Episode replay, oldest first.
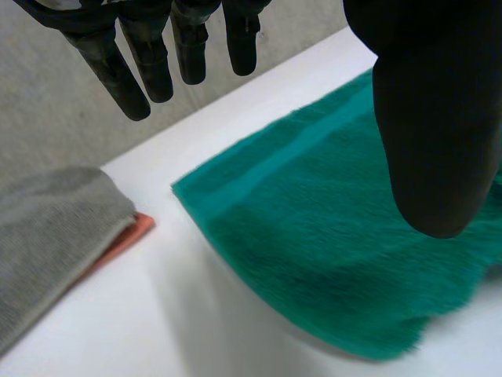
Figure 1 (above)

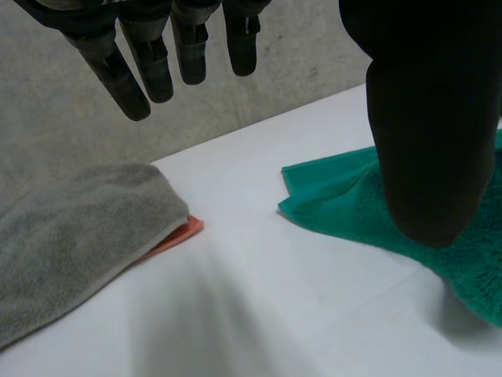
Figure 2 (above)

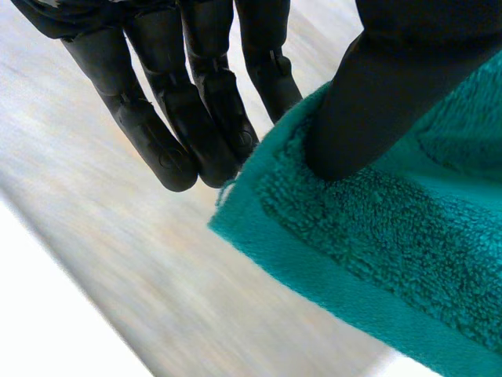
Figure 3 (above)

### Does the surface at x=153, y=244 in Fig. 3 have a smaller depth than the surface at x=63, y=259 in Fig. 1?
no

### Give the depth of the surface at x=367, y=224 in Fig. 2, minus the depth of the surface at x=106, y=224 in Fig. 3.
-25 cm

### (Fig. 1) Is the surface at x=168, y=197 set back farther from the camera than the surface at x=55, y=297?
yes

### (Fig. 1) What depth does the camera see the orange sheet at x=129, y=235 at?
31 cm

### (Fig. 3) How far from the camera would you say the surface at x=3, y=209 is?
53 cm

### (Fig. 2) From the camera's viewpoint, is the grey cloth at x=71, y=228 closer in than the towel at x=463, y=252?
no

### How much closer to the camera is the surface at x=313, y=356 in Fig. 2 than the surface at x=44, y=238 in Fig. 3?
32 cm

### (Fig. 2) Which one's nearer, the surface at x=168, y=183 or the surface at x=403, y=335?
the surface at x=403, y=335

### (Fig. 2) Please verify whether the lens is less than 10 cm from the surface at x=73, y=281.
no

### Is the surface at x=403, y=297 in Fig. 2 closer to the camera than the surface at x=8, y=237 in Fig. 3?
yes

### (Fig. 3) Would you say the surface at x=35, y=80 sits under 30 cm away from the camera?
no

